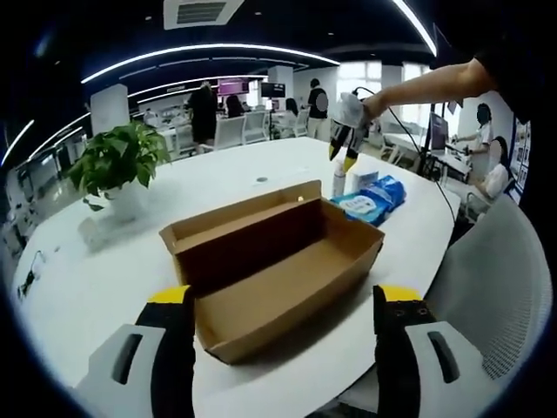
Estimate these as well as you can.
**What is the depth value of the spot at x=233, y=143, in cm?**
217 centimetres.

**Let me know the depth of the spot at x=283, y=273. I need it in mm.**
310 millimetres.

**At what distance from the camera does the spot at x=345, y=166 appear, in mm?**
447 millimetres.

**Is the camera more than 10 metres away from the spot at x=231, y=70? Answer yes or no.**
No.

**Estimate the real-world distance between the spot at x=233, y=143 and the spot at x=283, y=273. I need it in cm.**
217 centimetres.

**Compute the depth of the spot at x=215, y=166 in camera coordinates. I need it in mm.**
796 millimetres.

